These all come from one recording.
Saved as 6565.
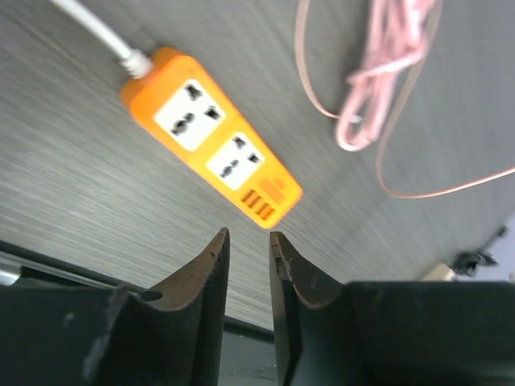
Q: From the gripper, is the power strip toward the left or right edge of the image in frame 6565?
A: Left.
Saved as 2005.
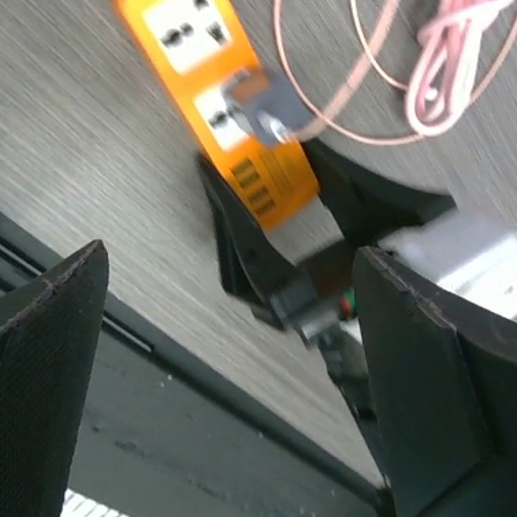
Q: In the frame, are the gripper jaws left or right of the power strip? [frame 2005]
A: Right.
